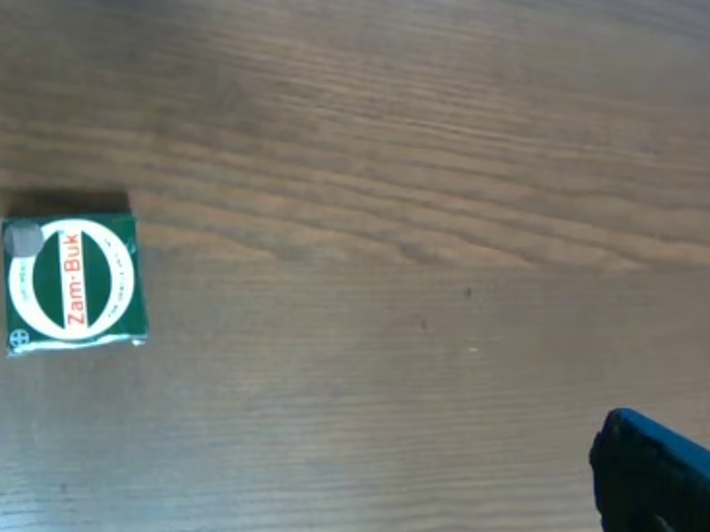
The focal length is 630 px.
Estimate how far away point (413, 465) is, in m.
0.364
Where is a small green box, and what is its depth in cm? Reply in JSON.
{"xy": [74, 285], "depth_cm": 29.3}
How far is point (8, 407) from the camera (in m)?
0.297
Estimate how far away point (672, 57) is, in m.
0.497
